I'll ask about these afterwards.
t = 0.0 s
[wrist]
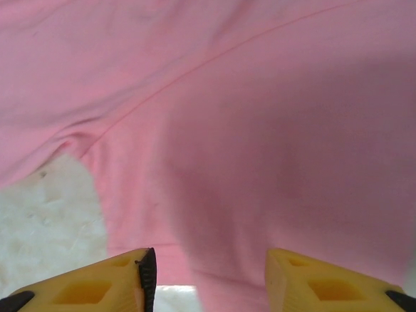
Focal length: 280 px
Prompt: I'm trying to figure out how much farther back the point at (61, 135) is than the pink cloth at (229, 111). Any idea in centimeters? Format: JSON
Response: {"answer_cm": 3}

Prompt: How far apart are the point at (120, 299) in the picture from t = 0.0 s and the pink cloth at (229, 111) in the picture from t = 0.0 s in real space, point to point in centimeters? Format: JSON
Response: {"answer_cm": 11}

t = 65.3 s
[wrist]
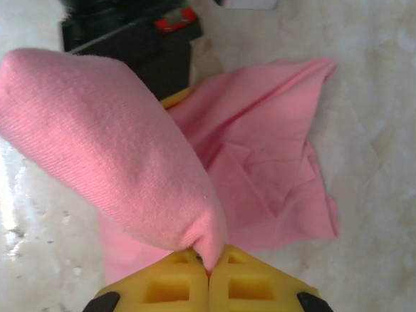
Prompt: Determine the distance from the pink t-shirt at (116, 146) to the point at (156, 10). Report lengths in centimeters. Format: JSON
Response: {"answer_cm": 9}

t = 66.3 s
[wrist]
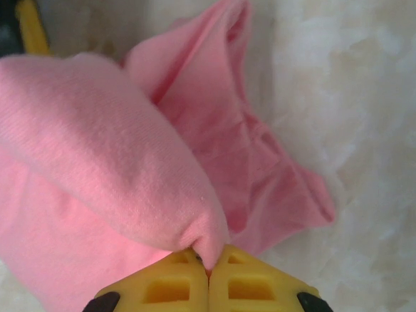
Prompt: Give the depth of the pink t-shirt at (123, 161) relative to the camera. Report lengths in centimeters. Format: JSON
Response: {"answer_cm": 7}

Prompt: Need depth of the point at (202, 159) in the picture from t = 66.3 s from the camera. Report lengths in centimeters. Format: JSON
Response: {"answer_cm": 19}

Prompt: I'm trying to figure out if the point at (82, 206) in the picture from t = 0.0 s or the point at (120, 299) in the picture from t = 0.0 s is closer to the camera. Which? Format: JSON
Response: {"answer": "point at (120, 299) in the picture from t = 0.0 s"}

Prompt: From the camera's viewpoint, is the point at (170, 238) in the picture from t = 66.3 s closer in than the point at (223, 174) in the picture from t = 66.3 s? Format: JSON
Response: {"answer": true}

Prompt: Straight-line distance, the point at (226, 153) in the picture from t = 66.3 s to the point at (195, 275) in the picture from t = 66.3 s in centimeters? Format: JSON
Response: {"answer_cm": 12}

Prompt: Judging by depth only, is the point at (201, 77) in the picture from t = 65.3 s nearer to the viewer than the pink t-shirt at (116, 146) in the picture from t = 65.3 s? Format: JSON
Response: {"answer": false}

